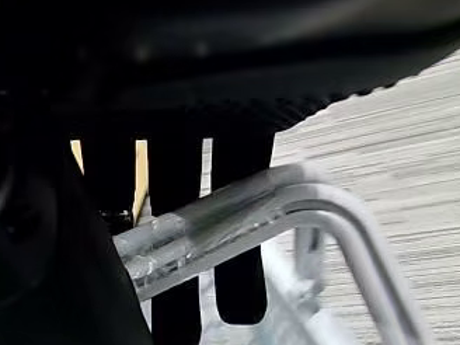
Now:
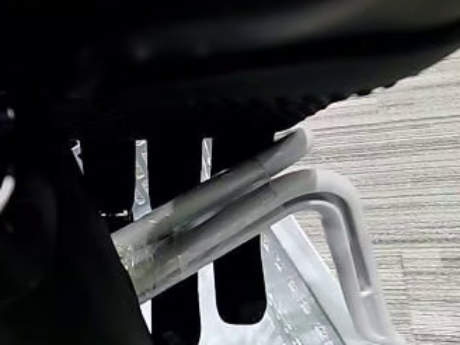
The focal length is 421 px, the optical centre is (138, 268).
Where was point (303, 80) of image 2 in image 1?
on the gripper
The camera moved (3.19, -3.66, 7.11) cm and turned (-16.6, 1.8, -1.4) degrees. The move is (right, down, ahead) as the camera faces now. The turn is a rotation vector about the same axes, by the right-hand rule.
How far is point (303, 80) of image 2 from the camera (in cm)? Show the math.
Match in image 1: it moves with the camera, so can't triangulate
Depth ≈ 6.6 cm
